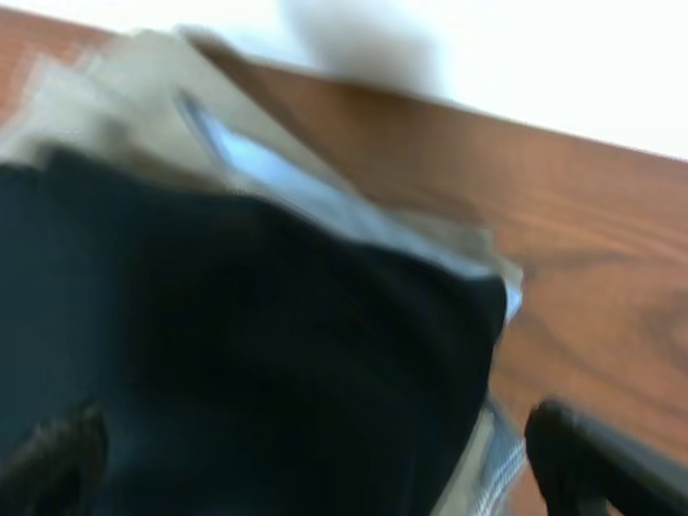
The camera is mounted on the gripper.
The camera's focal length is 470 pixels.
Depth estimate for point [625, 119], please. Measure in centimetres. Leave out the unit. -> 25.2
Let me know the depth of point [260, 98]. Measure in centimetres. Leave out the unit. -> 26.2
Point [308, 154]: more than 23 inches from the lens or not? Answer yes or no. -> no
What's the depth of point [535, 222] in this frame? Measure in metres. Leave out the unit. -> 0.255
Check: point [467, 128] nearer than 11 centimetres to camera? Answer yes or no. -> no
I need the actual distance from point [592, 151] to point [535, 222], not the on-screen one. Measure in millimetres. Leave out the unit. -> 58
